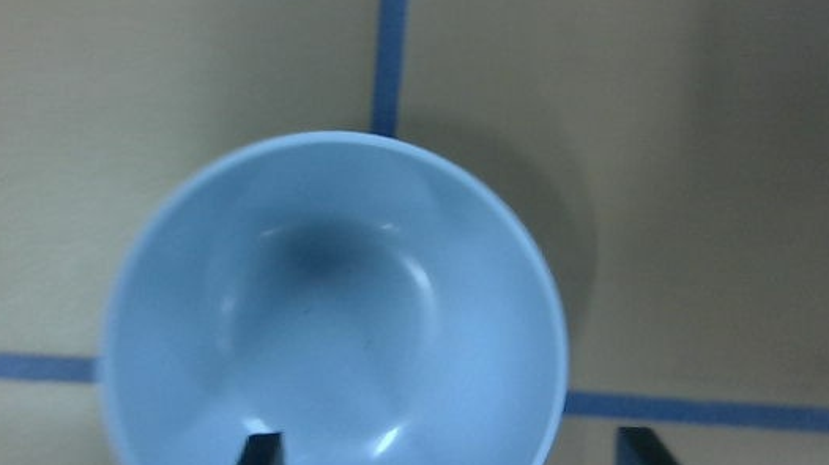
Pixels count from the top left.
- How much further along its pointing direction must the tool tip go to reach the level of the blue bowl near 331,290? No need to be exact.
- about 4 inches
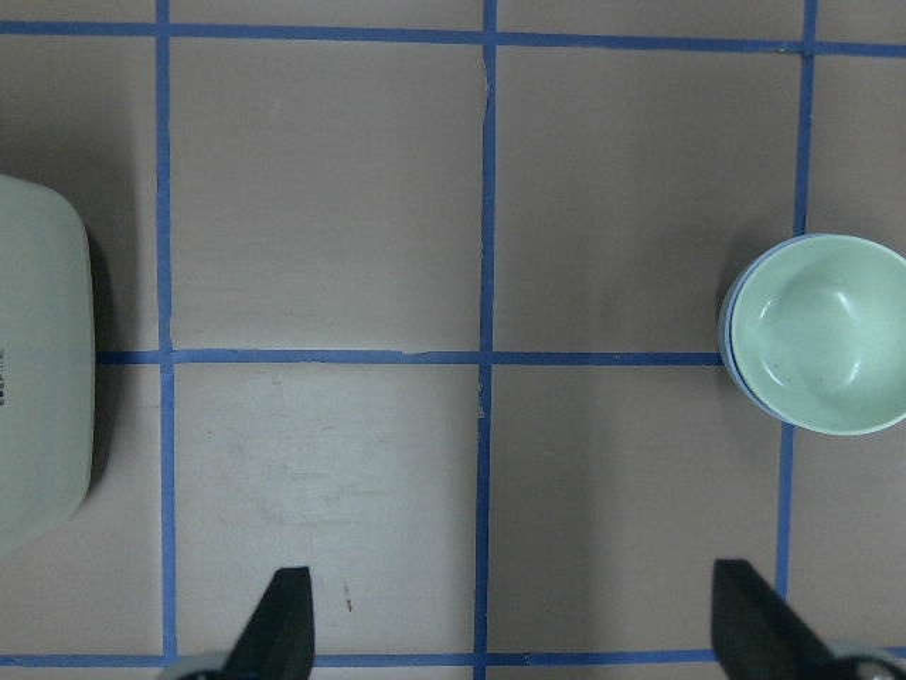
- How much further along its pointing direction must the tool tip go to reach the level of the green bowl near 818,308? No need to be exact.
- about 14 inches
